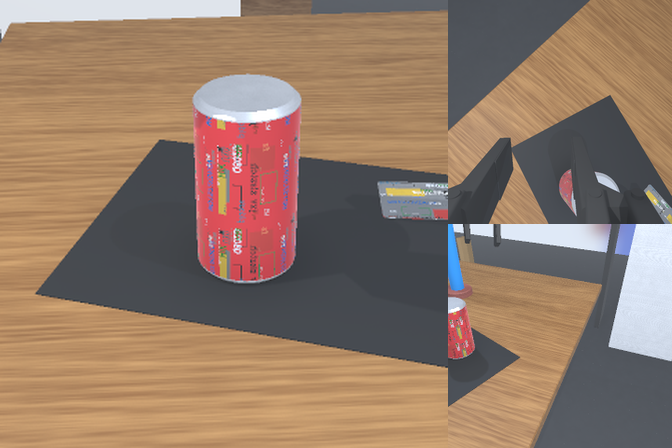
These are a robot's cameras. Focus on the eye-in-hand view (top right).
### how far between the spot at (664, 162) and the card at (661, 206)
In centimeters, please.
8.4

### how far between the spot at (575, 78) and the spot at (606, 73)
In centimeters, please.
7.1

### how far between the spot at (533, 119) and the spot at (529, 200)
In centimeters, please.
14.8

